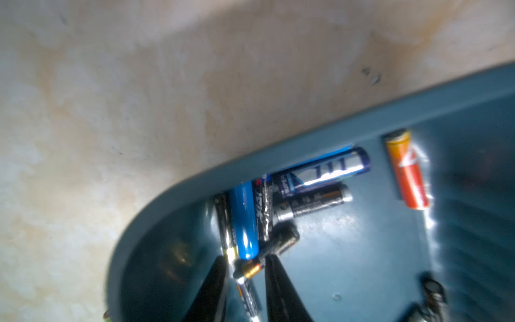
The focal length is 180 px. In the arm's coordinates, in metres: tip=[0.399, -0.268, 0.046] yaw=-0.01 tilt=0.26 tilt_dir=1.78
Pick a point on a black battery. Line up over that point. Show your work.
Black battery: at (281, 242)
Going straight down, the gripper lands at: (251, 252)
Error right in the picture ≈ 0.018 m
Error up in the picture ≈ 0.000 m
Picture right, in the arm's axes = (cos(yaw), sin(yaw)) = (cos(-0.01), sin(-0.01)) = (1.000, -0.010)
Picture up, in the arm's axes = (-sin(yaw), cos(yaw)) = (0.010, 1.000)
Move = error right · picture right + error up · picture up = 0.018 · (1.000, -0.010) + 0.000 · (0.010, 1.000) = (0.018, 0.000) m
Goal = tip + move = (0.399, -0.268) + (0.018, 0.000) = (0.417, -0.268) m
Length of the move = √(0.018² + 0.000²) = 0.018 m
Lined up before the move (within 0.02 m)? 0.018 < 0.02, so yes
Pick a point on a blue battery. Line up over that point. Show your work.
Blue battery: at (245, 220)
Going straight down, the gripper lands at: (251, 252)
Error right in the picture ≈ -0.004 m
Error up in the picture ≈ 0.019 m
Picture right, in the arm's axes = (cos(yaw), sin(yaw)) = (cos(-0.01), sin(-0.01)) = (1.000, -0.010)
Picture up, in the arm's axes = (-sin(yaw), cos(yaw)) = (0.010, 1.000)
Move = error right · picture right + error up · picture up = -0.004 · (1.000, -0.010) + 0.019 · (0.010, 1.000) = (-0.004, 0.019) m
Goal = tip + move = (0.399, -0.268) + (-0.004, 0.019) = (0.395, -0.249) m
Length of the move = √((-0.004)² + 0.019²) = 0.019 m
Lined up before the move (within 0.02 m)? 0.019 < 0.02, so yes
